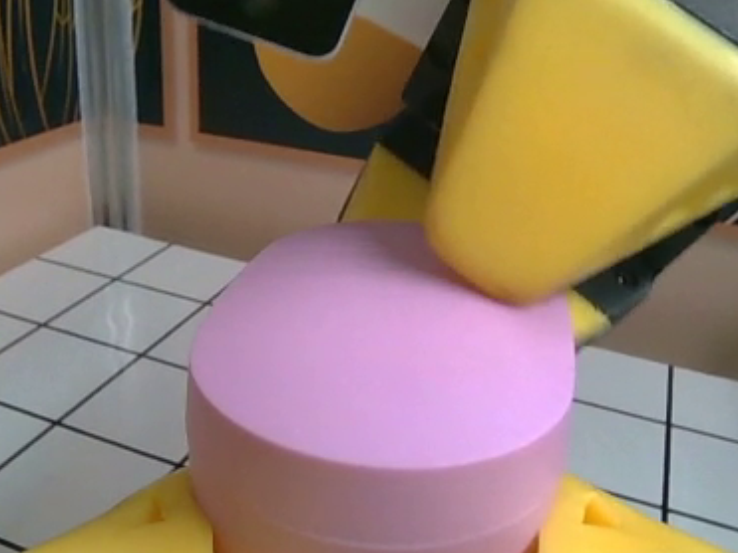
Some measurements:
> How far into the scene is the case located at (386, 414), counting from the camera?
2.8 inches
> Straight-line distance, the point at (114, 548) to the case located at (386, 414)?
1.1 inches
> Less than 10 inches between the lens and the point at (60, 265)?
no
> Which one's further back, the point at (219, 548) or the point at (733, 182)?
the point at (733, 182)
> Does the point at (418, 88) sit beyond the 10 inches mark from the camera?
no
> Find the distance between the point at (114, 548) and the camera.
2.9 inches
